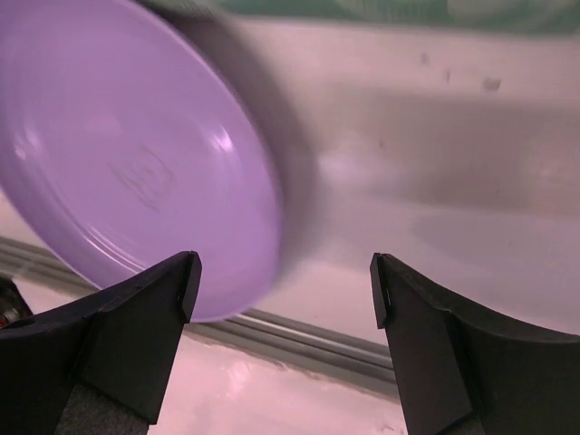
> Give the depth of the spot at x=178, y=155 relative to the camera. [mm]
I'd say 194 mm.
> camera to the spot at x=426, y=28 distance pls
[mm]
129 mm.
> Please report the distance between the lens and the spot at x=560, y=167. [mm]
The depth is 140 mm.
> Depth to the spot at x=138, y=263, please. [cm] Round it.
Maybe 26 cm.
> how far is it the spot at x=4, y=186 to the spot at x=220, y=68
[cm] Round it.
Around 17 cm, point to point.
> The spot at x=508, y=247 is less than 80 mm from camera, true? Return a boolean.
false
